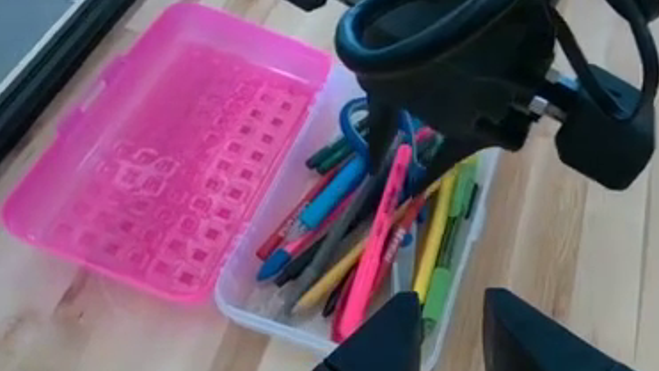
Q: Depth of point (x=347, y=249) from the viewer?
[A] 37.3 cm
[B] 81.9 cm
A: A
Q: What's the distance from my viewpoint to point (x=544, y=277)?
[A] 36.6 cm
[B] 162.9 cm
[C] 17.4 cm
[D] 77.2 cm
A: A
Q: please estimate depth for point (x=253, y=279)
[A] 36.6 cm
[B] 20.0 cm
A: A
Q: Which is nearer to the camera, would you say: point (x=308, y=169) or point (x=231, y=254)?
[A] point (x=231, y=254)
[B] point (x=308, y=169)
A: A
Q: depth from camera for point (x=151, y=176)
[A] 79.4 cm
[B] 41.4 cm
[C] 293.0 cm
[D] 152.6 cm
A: B
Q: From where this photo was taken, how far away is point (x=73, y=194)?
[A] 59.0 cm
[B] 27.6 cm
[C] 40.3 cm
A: C
